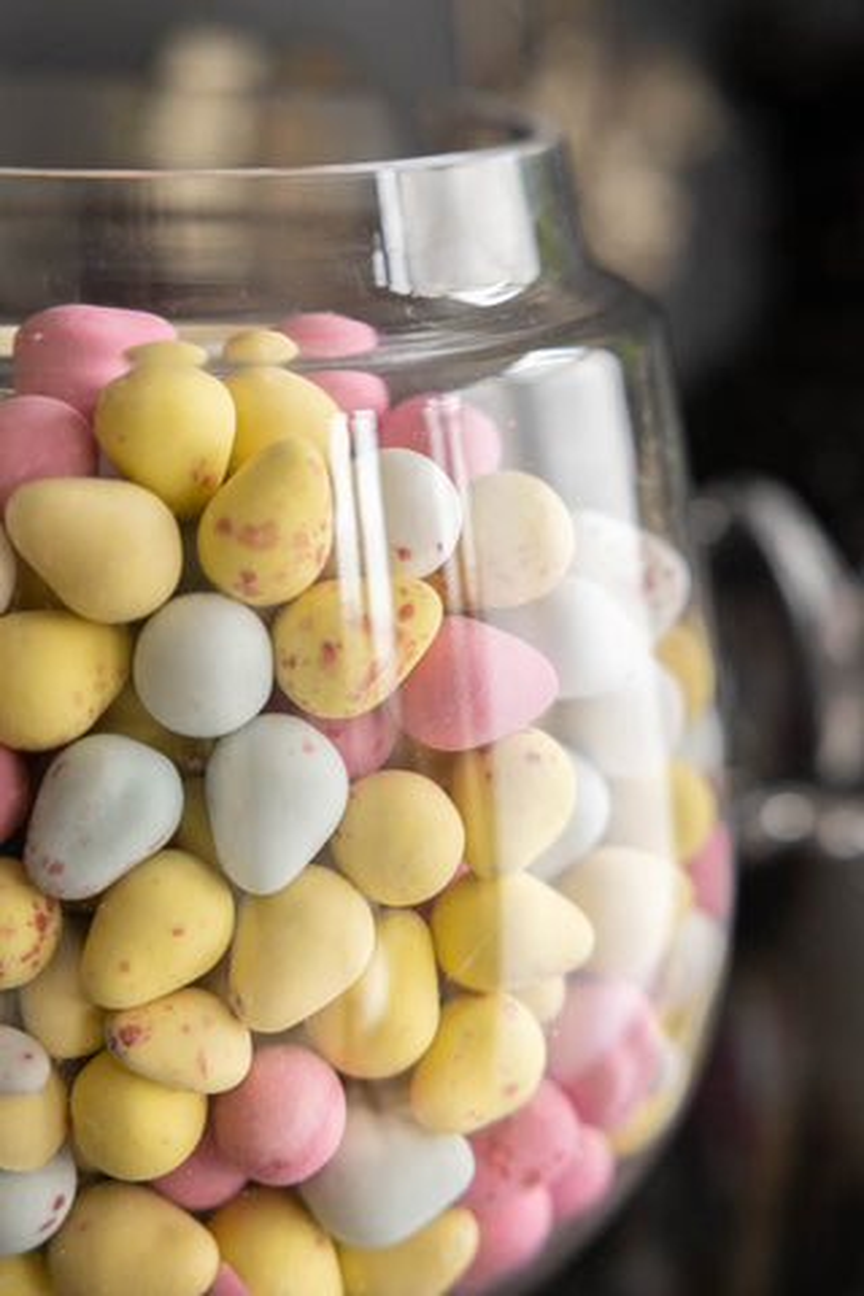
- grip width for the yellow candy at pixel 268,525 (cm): 1.5
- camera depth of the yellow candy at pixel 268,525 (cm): 28.9
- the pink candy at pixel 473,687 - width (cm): 1.7
